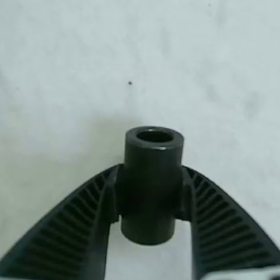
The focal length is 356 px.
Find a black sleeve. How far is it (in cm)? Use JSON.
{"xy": [152, 183], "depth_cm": 11.3}
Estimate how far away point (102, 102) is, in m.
0.134
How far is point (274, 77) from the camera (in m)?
0.133
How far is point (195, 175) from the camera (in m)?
0.120
